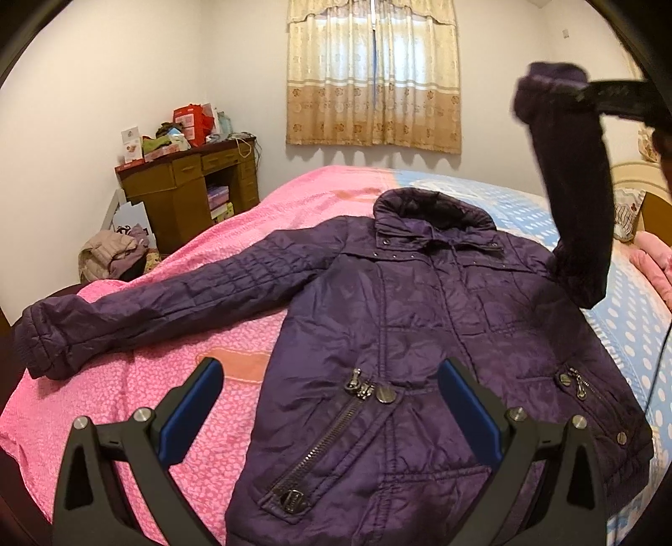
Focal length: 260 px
1. What's the z-distance of the point at 305,219 from the camera? (in centimetres)
I'd say 49 cm.
2. please estimate depth for the point at 346,95
(in centimetres)
158 cm, roughly.
3. Which has the larger distance to the camera, the point at 544,344 or the point at 473,93?
the point at 473,93
4. Depth-wise, how much farther is the point at 405,148 than the point at 434,334? (in centimetres)
Roughly 153 cm farther from the camera.
5. In the actual world, the point at 544,344 is how far from the point at 317,122? (in centimetres)
209 cm or so.
